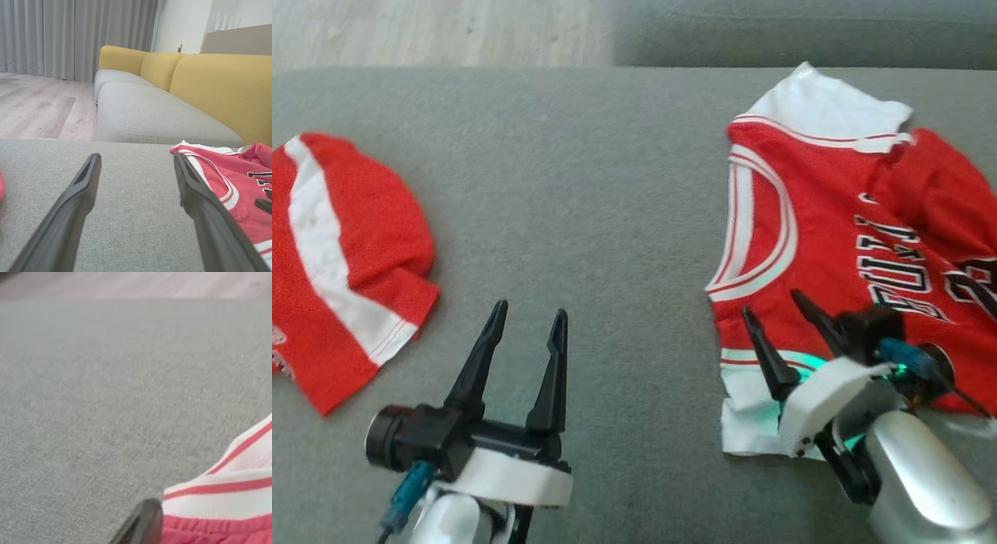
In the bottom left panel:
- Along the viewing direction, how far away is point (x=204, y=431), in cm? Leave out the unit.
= 20.0
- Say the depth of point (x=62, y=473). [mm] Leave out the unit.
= 214
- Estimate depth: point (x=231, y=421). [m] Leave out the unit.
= 0.200
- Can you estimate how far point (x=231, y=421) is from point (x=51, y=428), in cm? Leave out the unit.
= 11.0
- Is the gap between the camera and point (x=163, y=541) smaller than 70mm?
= No.
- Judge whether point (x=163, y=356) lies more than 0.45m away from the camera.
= No.
